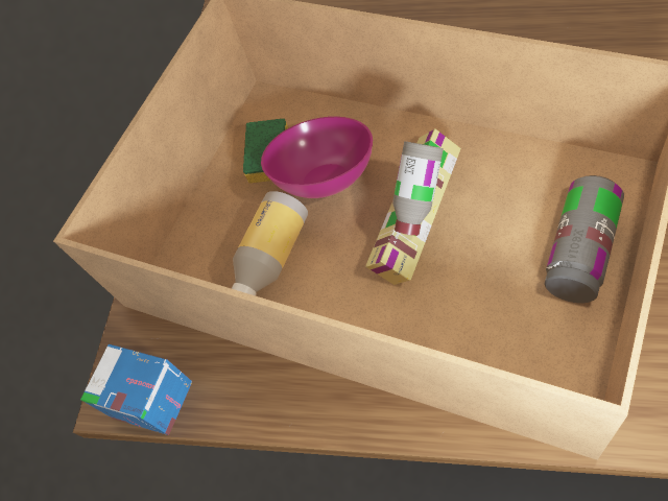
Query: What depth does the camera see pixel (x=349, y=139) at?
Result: ~36.5 inches
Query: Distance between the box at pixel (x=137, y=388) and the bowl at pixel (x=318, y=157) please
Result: ~15.2 inches
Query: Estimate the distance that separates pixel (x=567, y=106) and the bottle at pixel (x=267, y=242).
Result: ~16.0 inches
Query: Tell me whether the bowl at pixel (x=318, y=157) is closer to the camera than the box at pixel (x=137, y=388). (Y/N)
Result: N
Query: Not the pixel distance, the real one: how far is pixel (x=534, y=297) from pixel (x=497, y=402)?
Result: ~7.3 inches
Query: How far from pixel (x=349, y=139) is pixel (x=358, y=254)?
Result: ~6.5 inches
